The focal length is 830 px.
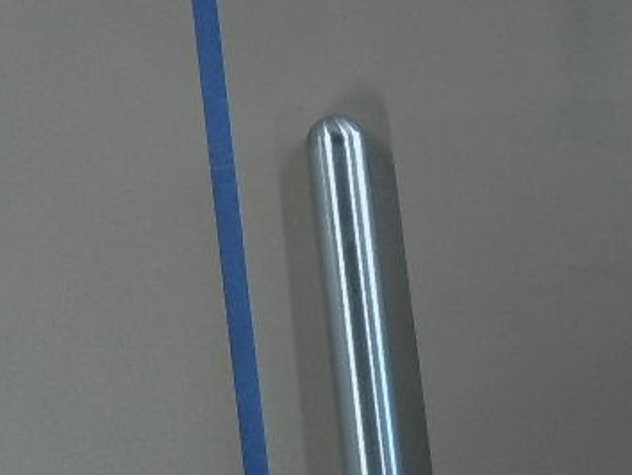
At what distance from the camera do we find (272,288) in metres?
0.343

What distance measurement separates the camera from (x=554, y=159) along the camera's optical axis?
34.1 centimetres

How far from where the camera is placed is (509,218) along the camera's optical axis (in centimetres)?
34.3

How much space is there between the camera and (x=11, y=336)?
342mm

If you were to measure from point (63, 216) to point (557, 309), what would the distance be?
0.206m

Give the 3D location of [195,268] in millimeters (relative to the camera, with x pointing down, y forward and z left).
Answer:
(12, 342, 48)

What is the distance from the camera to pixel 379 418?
33.5 cm

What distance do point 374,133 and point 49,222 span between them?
0.134 m

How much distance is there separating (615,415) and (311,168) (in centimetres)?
16.6

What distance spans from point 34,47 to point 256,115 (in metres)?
0.091

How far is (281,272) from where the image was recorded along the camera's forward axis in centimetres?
34.3

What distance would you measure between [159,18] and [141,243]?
0.091 metres

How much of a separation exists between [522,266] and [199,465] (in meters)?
0.155

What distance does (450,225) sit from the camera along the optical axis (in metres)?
0.342

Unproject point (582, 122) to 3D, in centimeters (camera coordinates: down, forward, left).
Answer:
(-4.8, 34.0, -11.2)

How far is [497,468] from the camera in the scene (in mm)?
350

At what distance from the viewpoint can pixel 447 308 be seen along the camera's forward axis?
0.345 metres

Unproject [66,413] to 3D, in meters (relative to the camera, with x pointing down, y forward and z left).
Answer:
(0.070, 0.345, 0.099)
